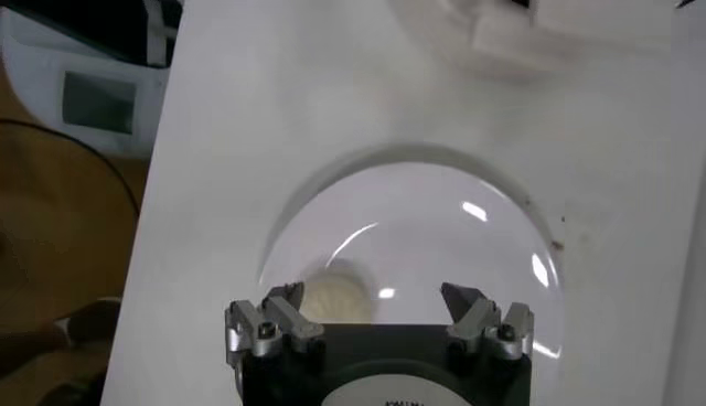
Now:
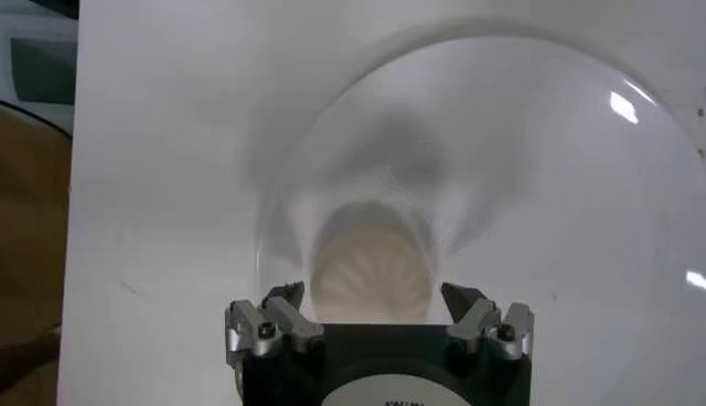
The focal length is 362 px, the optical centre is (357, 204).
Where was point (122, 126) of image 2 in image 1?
[177, 189]
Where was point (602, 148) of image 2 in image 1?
[493, 237]
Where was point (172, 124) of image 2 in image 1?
[210, 191]
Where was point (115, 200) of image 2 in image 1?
[165, 238]
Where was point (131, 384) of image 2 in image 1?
[158, 365]
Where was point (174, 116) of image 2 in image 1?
[213, 186]
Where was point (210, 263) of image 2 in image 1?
[223, 287]
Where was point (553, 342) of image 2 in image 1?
hidden
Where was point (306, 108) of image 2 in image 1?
[300, 190]
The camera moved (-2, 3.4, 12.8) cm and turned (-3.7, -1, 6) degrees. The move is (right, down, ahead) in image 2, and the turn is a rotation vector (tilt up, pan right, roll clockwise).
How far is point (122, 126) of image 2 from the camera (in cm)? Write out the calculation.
Same point in image 1: (177, 189)
Lens distortion: small
Corrected for the turn = (177, 189) rotated by (3.7, 1, -6) degrees = (182, 184)
Disparity in x = 182 − 122 = 60 px
Pixels from centre = 182 − 357 = -175 px
Depth = (focal length × move right − pixels from centre × move ahead) / disparity = (362 × (-2) − (-175) × 12.8) / 60 = (-724 − (-2240)) / 60 = 1516 / 60 = 25.3 cm
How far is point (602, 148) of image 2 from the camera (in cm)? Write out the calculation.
Same point in image 1: (493, 237)
Lens distortion: small
Corrected for the turn = (493, 237) rotated by (3.7, 1, -6) degrees = (501, 199)
Disparity in x = 501 − 602 = -101 px
Pixels from centre = 501 − 357 = 144 px
Depth = (focal length × move right − pixels from centre × move ahead) / disparity = (362 × (-2) − 144 × 12.8) / (-101) = (-724 − 1843.2) / (-101) = -2567.2 / (-101) = 25.4 cm
